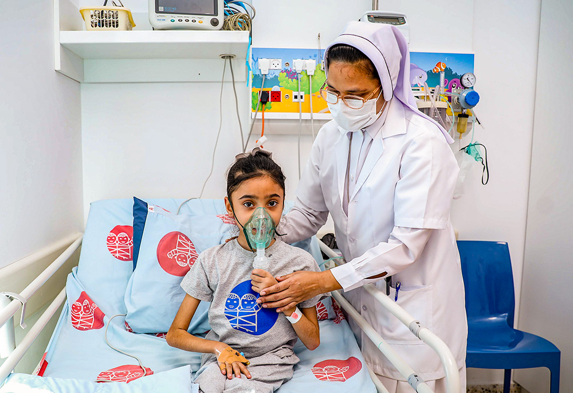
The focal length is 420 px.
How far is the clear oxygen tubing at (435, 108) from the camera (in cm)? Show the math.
Edges: (439, 85), (444, 128)
True size ~ 22.5 cm
Size in the image = sqrt((444 - 439)**2 + (128 - 85)**2) = 43 px
Depth = focal length * true size / size in the image = 420 * 22.5 / 43 = 219.8 cm
